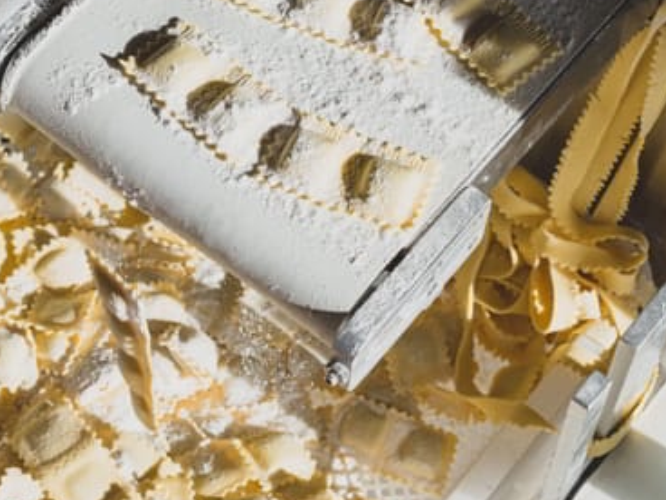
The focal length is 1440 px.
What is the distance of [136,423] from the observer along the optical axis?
139 centimetres

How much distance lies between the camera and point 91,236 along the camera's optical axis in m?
1.49

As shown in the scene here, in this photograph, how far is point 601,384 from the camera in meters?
1.02

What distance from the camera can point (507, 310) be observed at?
137 cm

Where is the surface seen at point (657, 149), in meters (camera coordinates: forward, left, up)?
(1.22, -0.27, 0.08)

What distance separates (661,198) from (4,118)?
0.68 meters

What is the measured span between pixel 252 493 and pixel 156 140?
1.57 feet

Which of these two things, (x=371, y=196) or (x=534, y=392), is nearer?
(x=371, y=196)

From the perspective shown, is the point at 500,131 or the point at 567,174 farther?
the point at 567,174

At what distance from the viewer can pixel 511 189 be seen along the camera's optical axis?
133cm

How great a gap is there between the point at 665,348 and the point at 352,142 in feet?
1.49

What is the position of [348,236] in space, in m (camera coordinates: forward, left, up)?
(0.94, -0.01, 0.01)

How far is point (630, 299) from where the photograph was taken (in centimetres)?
133

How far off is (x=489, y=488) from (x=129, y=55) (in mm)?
554

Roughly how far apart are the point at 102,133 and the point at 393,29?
21cm

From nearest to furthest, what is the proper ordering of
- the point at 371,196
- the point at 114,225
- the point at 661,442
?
the point at 371,196 < the point at 661,442 < the point at 114,225

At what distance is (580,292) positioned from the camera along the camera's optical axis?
52.6 inches

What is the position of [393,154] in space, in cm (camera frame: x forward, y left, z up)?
(96, -4, 6)

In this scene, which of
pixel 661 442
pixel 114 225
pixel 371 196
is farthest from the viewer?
pixel 114 225

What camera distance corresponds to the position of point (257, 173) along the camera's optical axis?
3.14ft

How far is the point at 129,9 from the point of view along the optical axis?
3.32 feet

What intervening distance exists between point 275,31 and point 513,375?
497 millimetres

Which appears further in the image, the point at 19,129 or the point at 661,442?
the point at 19,129
